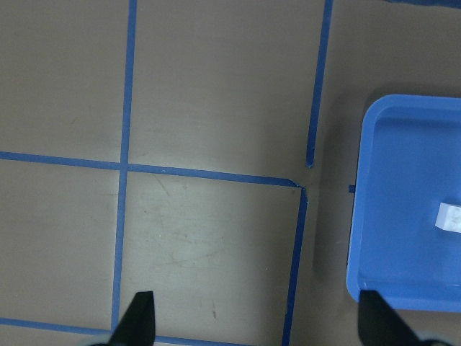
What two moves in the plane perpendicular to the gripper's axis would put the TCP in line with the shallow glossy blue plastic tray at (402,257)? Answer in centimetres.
It's 21.5 cm right and 8.4 cm down in the gripper's frame.
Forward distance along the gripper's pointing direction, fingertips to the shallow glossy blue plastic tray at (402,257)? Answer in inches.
10.9 in or so.
